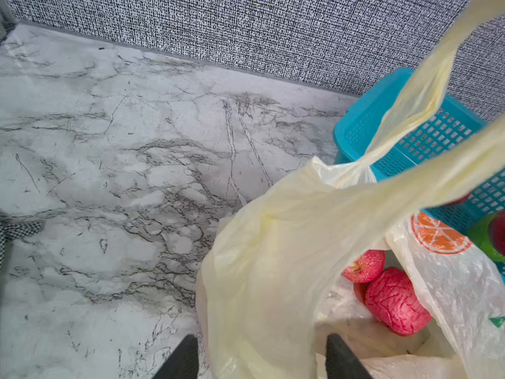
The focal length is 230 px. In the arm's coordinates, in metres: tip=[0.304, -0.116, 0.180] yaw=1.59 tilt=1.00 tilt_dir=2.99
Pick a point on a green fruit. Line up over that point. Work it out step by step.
Green fruit: pixel (477, 232)
Where the gripper would land: (217, 349)
Error right in the picture ≈ 0.388 m
Error up in the picture ≈ 0.149 m
Picture right, in the arm's axes = (cos(yaw), sin(yaw)) = (cos(1.59), sin(1.59)) = (-0.019, 1.000)
Picture up, in the arm's axes = (-sin(yaw), cos(yaw)) = (-1.000, -0.019)
Move = error right × picture right + error up × picture up = 0.388 × (-0.019, 1.000) + 0.149 × (-1.000, -0.019) = (-0.156, 0.385) m
Target = tip + move = (0.304, -0.116) + (-0.156, 0.385) = (0.148, 0.269) m
Distance to move = √((-0.156)² + 0.385²) = 0.415 m
Lined up before the move (within 0.02 m)? 0.415 ≥ 0.02, so no
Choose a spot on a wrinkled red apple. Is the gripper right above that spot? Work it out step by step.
Wrinkled red apple: pixel (365, 268)
Where the gripper would land: (217, 349)
Error right in the picture ≈ 0.162 m
Error up in the picture ≈ 0.078 m
Picture right, in the arm's axes = (cos(yaw), sin(yaw)) = (cos(1.59), sin(1.59)) = (-0.019, 1.000)
Picture up, in the arm's axes = (-sin(yaw), cos(yaw)) = (-1.000, -0.019)
Move = error right × picture right + error up × picture up = 0.162 × (-0.019, 1.000) + 0.078 × (-1.000, -0.019) = (-0.081, 0.161) m
Target = tip + move = (0.304, -0.116) + (-0.081, 0.161) = (0.223, 0.045) m
Distance to move = √((-0.081)² + 0.161²) = 0.180 m
Lined up (within 0.02 m)? 0.180 ≥ 0.02, so no
